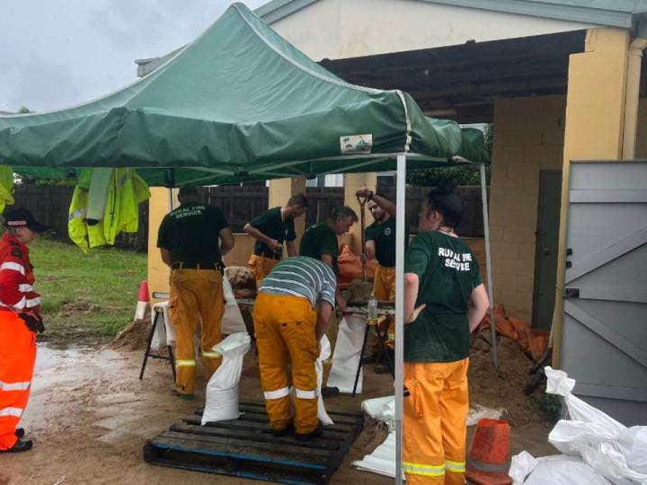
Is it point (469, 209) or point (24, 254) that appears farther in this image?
point (469, 209)

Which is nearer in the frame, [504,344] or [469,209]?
[504,344]

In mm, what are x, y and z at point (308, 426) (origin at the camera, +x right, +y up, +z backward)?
(-105, -1282, -4669)

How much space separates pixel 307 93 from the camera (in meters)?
4.34

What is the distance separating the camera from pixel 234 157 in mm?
4001

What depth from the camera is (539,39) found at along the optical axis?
664 cm

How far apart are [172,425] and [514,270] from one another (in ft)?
17.8

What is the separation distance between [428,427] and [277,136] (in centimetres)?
187

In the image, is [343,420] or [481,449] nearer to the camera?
[481,449]

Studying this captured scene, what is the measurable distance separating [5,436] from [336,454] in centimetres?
242

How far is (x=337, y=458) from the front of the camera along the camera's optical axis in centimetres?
444

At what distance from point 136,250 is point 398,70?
477 inches

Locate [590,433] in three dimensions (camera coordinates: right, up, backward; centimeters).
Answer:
(114, -82, -293)

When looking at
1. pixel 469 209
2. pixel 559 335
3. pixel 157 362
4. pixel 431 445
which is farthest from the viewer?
pixel 469 209

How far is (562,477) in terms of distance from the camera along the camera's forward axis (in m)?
2.86

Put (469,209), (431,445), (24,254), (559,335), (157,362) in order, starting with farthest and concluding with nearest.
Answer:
1. (469,209)
2. (157,362)
3. (559,335)
4. (24,254)
5. (431,445)

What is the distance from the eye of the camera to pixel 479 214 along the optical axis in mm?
11419

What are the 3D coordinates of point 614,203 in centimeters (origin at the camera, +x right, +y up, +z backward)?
(227, 31, -536)

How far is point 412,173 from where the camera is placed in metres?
14.2

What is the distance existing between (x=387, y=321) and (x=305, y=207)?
1479mm

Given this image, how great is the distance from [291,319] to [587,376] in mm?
2578

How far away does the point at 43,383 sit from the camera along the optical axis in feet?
21.9

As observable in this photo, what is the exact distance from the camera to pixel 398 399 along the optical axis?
3.71m
